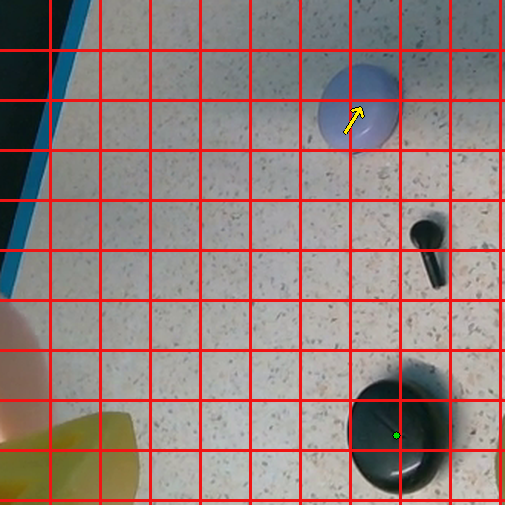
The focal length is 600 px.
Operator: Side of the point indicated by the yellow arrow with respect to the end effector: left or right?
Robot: Looks like right.
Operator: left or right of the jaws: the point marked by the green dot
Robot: Going by the photo, right.
